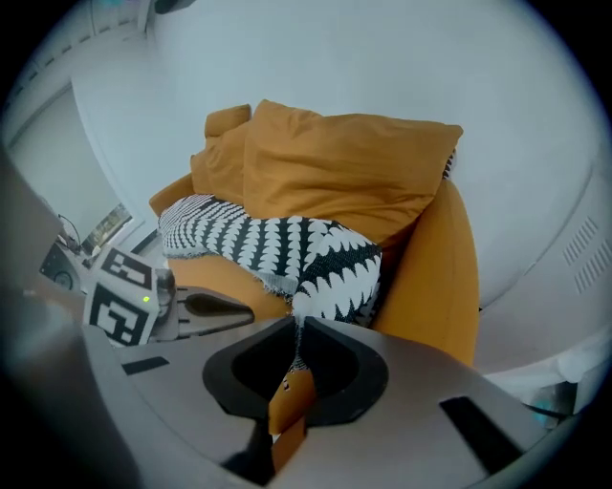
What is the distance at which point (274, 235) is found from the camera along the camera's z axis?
29.8 cm

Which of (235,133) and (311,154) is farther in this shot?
(235,133)

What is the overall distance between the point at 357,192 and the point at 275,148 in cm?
20.0

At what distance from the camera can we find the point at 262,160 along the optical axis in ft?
1.029

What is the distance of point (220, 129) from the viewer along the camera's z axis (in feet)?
1.735

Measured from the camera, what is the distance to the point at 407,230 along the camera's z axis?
221 mm

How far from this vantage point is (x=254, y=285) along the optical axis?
1.053ft

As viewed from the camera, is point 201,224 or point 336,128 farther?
point 201,224

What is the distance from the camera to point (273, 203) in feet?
1.102

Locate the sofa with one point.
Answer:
[443, 278]

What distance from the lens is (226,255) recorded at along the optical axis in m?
0.350

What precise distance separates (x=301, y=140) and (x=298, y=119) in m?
0.072

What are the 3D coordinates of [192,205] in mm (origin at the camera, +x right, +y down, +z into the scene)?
(-715, -238, 767)

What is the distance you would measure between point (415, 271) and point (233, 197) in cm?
70.3

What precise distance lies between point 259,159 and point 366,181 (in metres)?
0.257

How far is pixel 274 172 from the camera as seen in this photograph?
305 millimetres

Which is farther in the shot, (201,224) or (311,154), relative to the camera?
(201,224)

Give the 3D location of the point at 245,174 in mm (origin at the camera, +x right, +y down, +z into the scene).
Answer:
(-181, -207, 392)
